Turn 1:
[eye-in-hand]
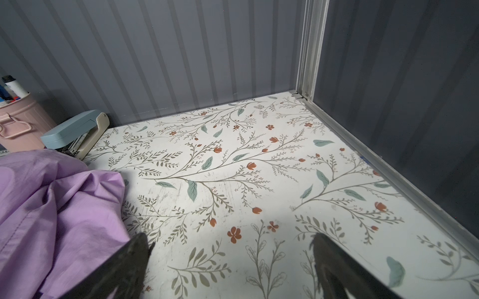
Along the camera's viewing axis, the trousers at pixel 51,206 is 22 centimetres out.
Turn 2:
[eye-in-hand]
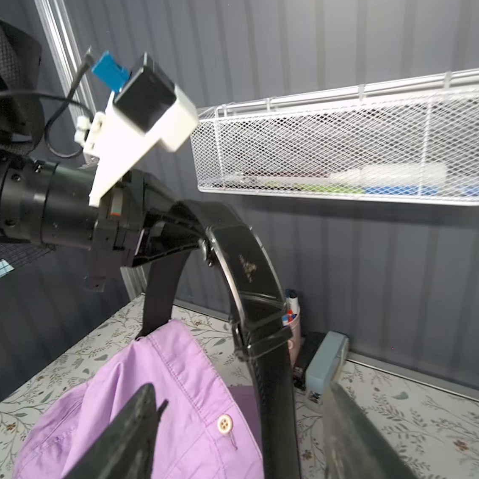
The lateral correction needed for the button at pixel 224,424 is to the left.
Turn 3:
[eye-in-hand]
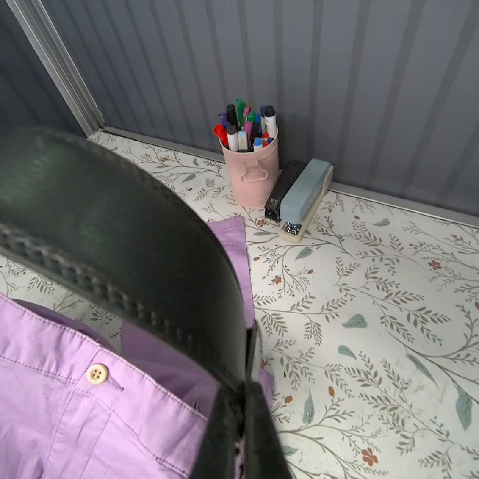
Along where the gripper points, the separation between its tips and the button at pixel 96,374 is 9 centimetres.
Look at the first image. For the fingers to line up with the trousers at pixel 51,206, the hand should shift 23 centimetres left.
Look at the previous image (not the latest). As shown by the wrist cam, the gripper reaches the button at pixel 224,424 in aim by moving down.
